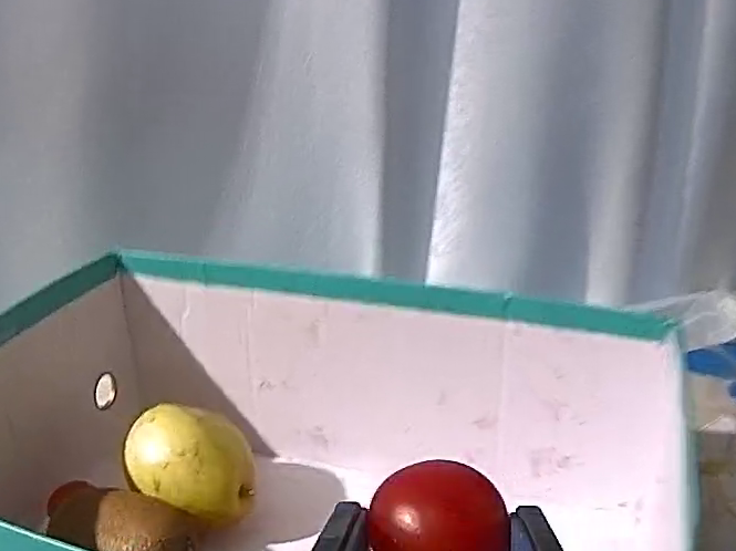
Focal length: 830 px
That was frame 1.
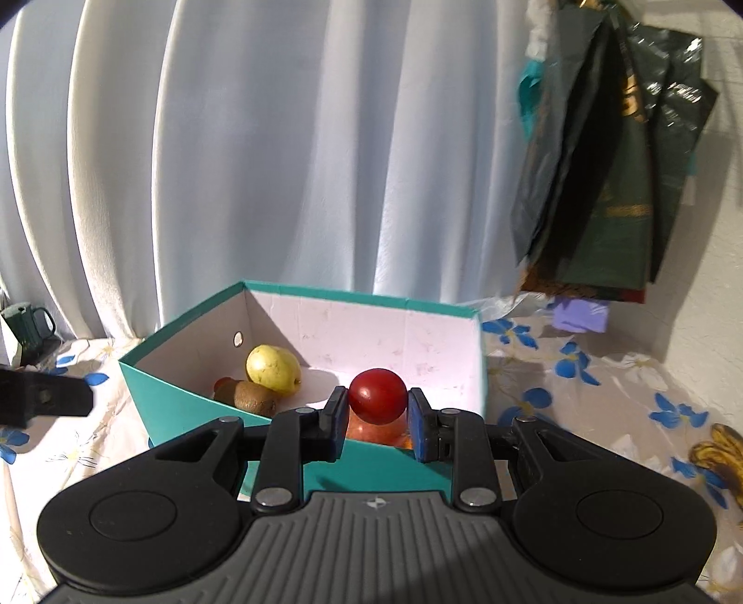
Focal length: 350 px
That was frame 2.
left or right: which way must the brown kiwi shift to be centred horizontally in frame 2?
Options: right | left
right

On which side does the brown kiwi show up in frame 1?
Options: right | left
left

